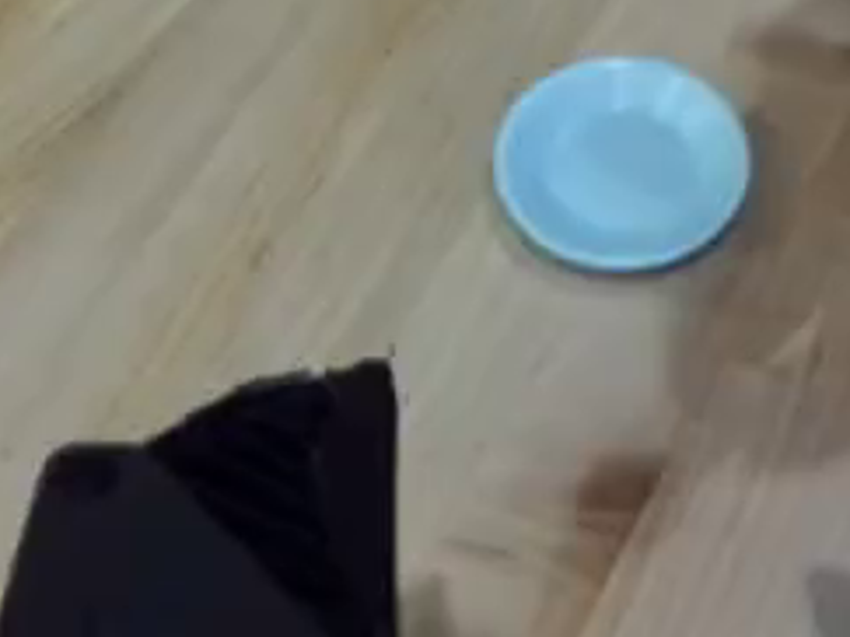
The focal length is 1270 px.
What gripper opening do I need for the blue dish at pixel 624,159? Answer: 3.1 in
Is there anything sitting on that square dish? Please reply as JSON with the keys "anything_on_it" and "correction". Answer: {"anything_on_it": false, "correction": "The dish is round, not square."}
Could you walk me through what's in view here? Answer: A light blue plate sits empty on a pale wood-grain surface, towards the upper right. A dark gripper part pokes in from the lower left, and some soft brownish shadows fall on the right side.
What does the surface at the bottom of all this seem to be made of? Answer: It seems to be made of wood, or something with a wood-grain finish.
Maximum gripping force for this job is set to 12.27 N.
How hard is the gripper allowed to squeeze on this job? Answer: It may squeeze with a force of up to 12.27 N.
